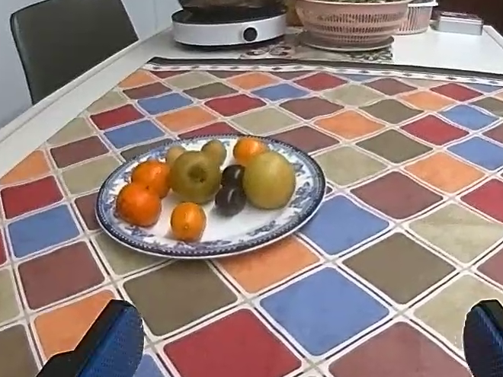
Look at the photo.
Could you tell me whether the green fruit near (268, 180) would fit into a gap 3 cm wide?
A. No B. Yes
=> A
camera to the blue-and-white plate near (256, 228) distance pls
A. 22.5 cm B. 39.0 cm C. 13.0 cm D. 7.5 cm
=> B
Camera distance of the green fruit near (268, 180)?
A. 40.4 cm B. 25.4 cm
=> A
